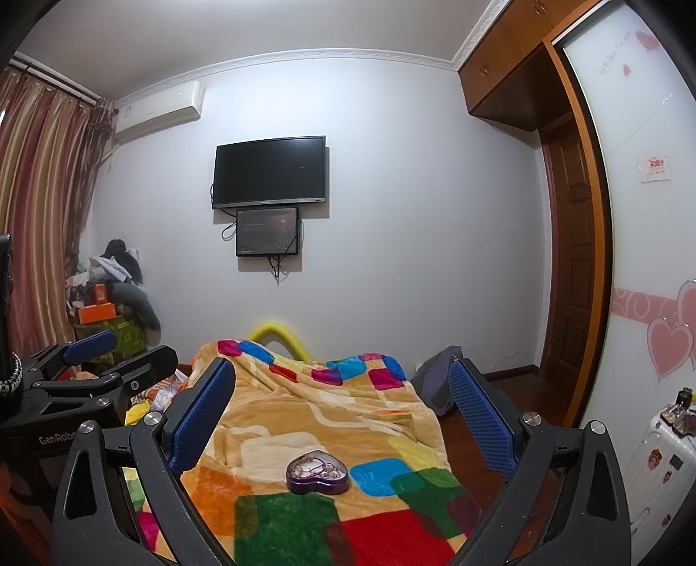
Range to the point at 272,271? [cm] 161.8 cm.
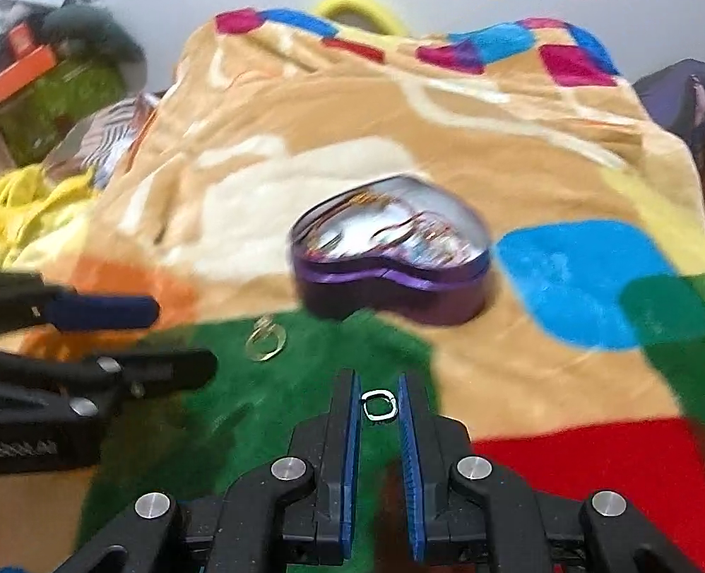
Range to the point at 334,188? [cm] 30.9 cm.
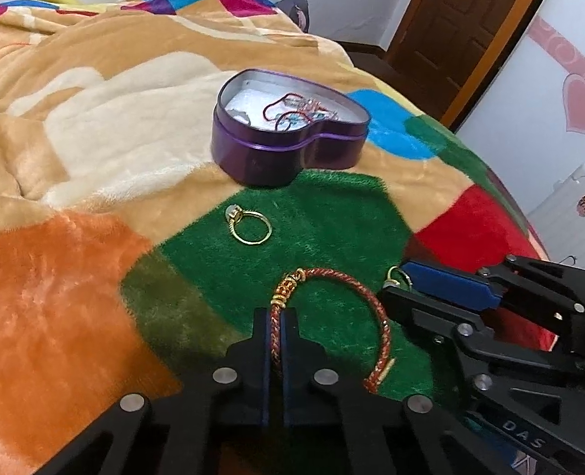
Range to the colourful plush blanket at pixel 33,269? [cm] 9.4 cm.
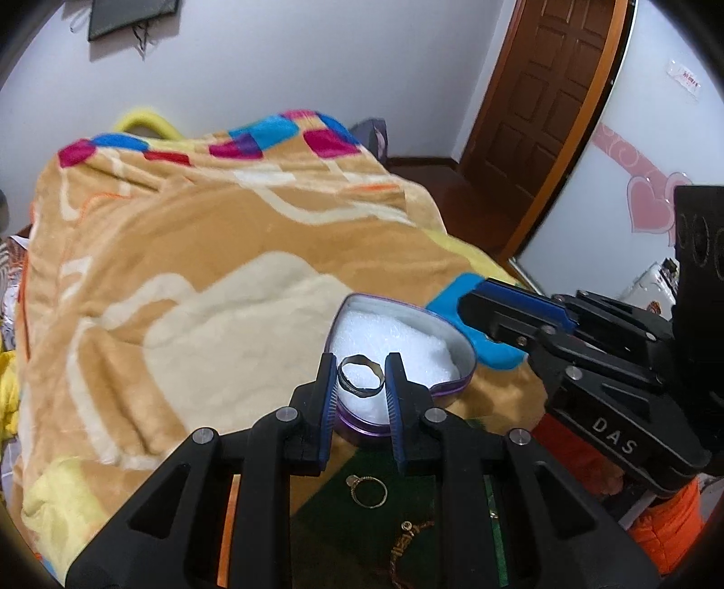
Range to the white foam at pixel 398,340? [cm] 18.5 cm.
